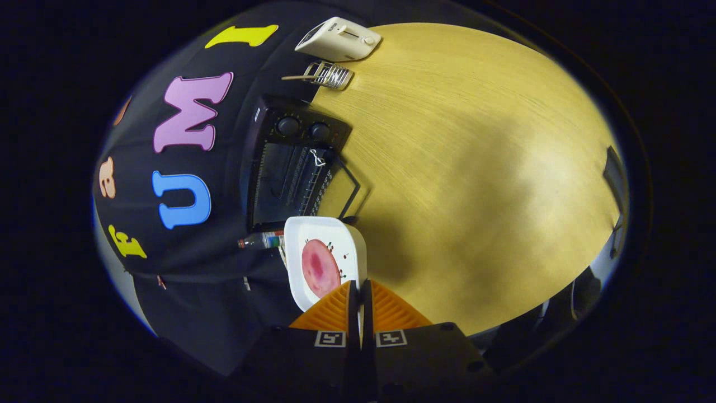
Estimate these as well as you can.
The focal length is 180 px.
Input: distance camera the tabletop located at (475, 168)
Roughly is fine.
Output: 6 inches
Input: Estimate the camera's range to the spot at (366, 285). Roughly is fine.
Output: 5 inches
Input: How far does the camera sit from the spot at (513, 170)? Roughly is fine.
Output: 5 inches
Input: Would you say the spot at (406, 86) sits under 20 inches away from the camera? (yes/no)
Output: Yes
Input: From the camera's point of view, is the spot at (464, 273) more than 11 inches away? (yes/no)
Output: No
Input: camera to the spot at (436, 319) distance pls
Roughly is fine.
Output: 8 inches
Input: depth of the spot at (431, 205)
Roughly is fine.
Output: 8 inches
Input: please estimate depth for the spot at (437, 164)
Roughly is fine.
Output: 8 inches
